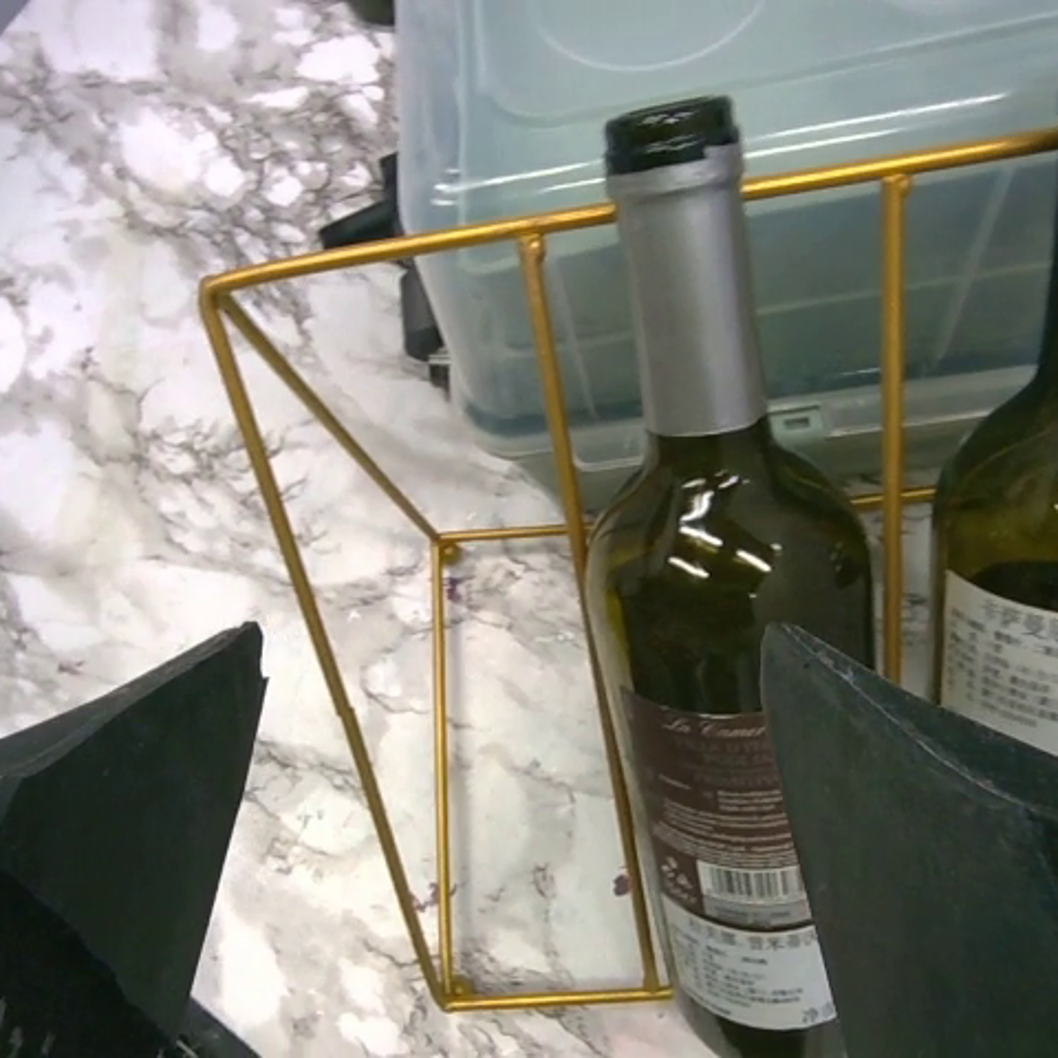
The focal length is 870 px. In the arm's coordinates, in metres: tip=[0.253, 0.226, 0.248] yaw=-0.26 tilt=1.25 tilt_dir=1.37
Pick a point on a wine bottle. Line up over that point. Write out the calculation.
Wine bottle: pixel (724, 598)
Spot straight below the gripper: (634, 779)
Gap right in the picture ≈ 0.038 m
Gap up in the picture ≈ 0.022 m
Picture right, in the arm's axes = (cos(yaw), sin(yaw)) = (cos(-0.26), sin(-0.26)) = (0.966, -0.257)
Picture up, in the arm's axes = (-sin(yaw), cos(yaw)) = (0.257, 0.966)
Move = gap right * picture right + gap up * picture up = 0.038 * (0.966, -0.257) + 0.022 * (0.257, 0.966) = (0.042, 0.011) m
New position = tip + move = (0.253, 0.226) + (0.042, 0.011) = (0.295, 0.237) m
Distance to move = sqrt(0.042^2 + 0.011^2) = 0.043 m
Lined up already (within 0.02 m)? 0.043 >= 0.02, so no
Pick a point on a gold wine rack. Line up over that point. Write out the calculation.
Gold wine rack: pixel (494, 534)
Spot straight below the gripper: (634, 779)
Gap right in the picture ≈ -0.057 m
Gap up in the picture ≈ 0.108 m
Picture right, in the arm's axes = (cos(yaw), sin(yaw)) = (cos(-0.26), sin(-0.26)) = (0.966, -0.257)
Picture up, in the arm's axes = (-sin(yaw), cos(yaw)) = (0.257, 0.966)
Move = gap right * picture right + gap up * picture up = -0.057 * (0.966, -0.257) + 0.108 * (0.257, 0.966) = (-0.027, 0.119) m
New position = tip + move = (0.253, 0.226) + (-0.027, 0.119) = (0.226, 0.345) m
Distance to move = sqrt((-0.027)^2 + 0.119^2) = 0.122 m
Lined up already (within 0.02 m)? 0.122 >= 0.02, so no
